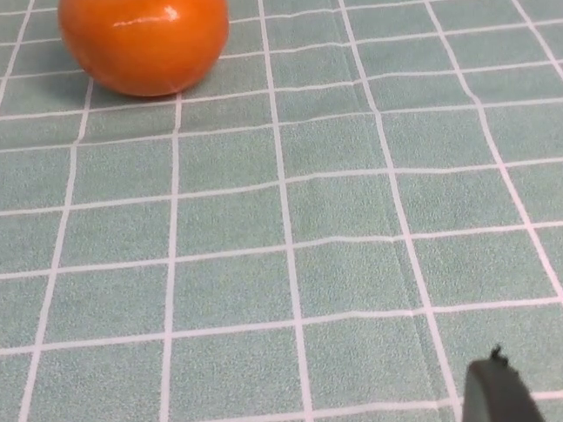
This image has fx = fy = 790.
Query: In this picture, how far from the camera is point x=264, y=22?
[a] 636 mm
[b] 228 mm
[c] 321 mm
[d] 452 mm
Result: d
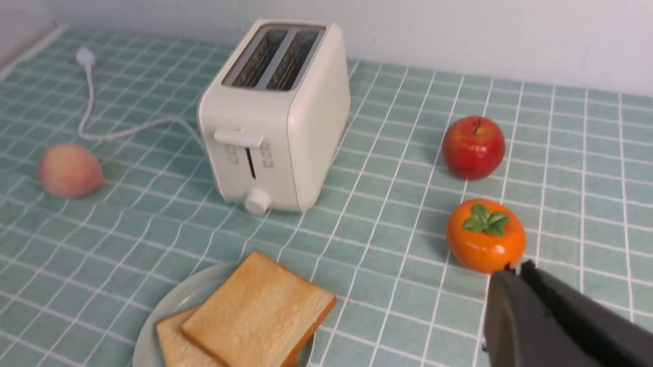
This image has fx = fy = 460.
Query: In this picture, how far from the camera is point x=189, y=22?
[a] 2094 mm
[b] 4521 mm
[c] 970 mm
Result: c
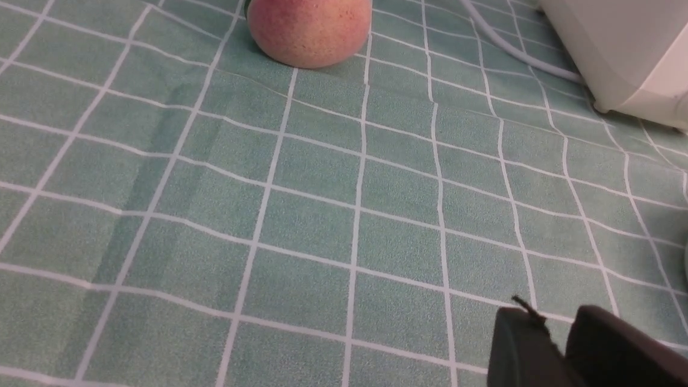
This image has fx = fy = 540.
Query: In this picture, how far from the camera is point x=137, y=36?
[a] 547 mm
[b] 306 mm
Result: b
